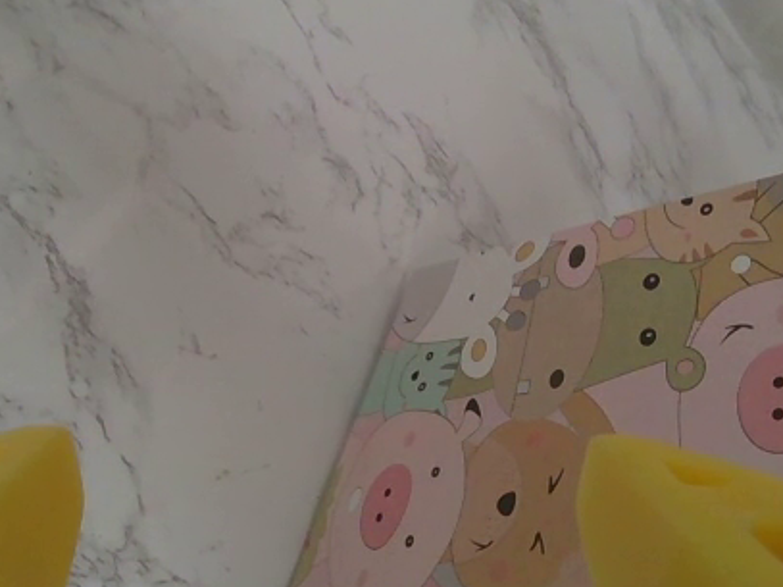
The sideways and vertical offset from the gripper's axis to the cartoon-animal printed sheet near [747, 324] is 10 centimeters right and 4 centimeters down.
